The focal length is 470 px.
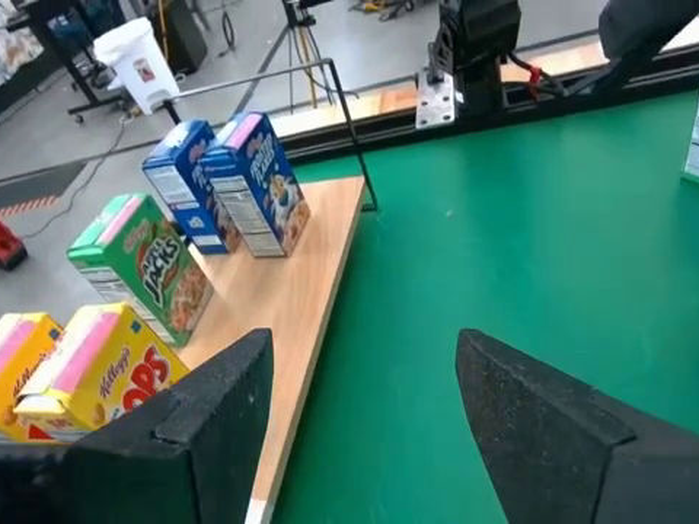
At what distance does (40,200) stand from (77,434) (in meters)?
3.421

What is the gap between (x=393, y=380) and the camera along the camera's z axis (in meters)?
0.385

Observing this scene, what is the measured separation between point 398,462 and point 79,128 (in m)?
4.383

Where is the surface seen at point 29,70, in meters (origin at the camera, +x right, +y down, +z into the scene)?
(-3.492, -2.093, 4.931)

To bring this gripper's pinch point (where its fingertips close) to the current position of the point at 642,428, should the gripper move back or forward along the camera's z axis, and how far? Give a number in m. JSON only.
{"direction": "back", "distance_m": 0.046}

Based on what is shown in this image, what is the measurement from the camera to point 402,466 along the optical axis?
33.4 cm

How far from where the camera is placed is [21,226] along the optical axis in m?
2.816

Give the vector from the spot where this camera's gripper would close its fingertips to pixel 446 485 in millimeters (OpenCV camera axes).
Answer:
(61, 130, 208)

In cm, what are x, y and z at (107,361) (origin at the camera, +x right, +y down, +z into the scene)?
(-13.9, 5.7, 26.2)

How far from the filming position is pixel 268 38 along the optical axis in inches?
159.36

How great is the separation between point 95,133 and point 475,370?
13.949ft

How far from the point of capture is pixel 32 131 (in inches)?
165.13

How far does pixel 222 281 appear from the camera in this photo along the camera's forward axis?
468mm

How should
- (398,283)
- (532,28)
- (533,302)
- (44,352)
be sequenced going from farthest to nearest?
(532,28) > (398,283) > (533,302) > (44,352)

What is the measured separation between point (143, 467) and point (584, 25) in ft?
10.062

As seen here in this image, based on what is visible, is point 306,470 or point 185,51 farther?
point 185,51

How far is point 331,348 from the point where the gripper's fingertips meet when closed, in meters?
0.323

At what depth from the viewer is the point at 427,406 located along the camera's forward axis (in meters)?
0.361

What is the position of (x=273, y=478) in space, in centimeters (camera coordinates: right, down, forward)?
(-5.0, 14.2, 30.5)

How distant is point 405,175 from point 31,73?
5960 mm

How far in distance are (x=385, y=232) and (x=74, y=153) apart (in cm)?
372.5

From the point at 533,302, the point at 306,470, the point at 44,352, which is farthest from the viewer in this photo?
the point at 533,302

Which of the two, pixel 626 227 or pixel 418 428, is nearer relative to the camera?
pixel 418 428

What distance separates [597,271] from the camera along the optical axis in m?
0.407

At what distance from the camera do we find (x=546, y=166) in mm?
525

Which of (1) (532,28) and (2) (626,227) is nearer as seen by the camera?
(2) (626,227)

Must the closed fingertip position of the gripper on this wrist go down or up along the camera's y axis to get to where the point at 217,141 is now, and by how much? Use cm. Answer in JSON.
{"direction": "up", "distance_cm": 12.5}
